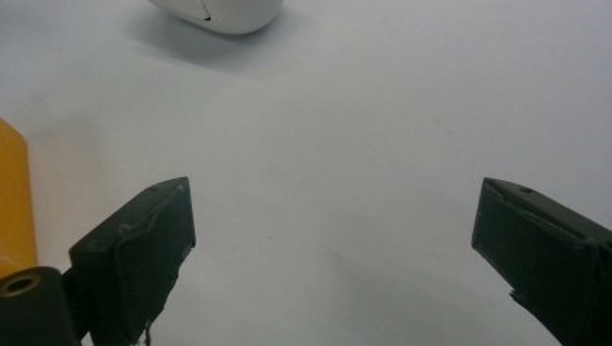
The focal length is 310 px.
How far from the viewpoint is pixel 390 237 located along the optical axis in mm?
157

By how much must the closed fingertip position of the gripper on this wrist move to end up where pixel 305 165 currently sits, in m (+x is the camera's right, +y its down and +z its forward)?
(-0.009, -0.011, 0.071)

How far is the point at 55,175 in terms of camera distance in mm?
193

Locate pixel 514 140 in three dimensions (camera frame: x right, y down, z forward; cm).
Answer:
(12.2, -1.9, 18.2)

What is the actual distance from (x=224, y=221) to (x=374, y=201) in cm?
8.1

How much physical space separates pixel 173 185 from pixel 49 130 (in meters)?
0.19

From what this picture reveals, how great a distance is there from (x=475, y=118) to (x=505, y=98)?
0.093 ft

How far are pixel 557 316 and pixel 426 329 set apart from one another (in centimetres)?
7.9

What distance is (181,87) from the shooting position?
227 mm

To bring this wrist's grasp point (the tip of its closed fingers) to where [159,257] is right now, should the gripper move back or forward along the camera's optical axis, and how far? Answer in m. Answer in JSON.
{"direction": "back", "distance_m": 0.040}

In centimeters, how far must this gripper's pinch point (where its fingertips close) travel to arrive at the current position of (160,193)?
5.6

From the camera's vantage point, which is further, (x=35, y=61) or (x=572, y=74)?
(x=35, y=61)

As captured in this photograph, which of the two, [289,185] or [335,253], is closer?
[335,253]

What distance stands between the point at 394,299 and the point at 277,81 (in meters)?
0.16

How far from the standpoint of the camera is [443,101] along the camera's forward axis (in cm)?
20.2

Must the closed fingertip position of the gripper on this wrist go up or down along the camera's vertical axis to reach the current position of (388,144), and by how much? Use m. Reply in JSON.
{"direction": "up", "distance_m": 0.023}

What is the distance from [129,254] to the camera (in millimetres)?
63

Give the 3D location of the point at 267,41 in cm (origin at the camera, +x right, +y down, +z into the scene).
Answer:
(-3.0, -10.5, 24.8)

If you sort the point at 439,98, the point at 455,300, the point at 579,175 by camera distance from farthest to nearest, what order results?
the point at 439,98 > the point at 579,175 > the point at 455,300

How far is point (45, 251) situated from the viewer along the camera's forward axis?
0.17 metres

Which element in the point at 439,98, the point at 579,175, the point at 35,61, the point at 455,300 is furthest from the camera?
the point at 35,61

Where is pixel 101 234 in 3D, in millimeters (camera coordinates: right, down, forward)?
(-42, 13, 64)

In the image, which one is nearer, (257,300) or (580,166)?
(257,300)

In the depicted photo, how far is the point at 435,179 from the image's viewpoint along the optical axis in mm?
172

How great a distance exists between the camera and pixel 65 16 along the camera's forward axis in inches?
11.37

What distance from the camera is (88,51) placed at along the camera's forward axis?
25.8 centimetres

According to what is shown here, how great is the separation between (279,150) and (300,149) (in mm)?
13
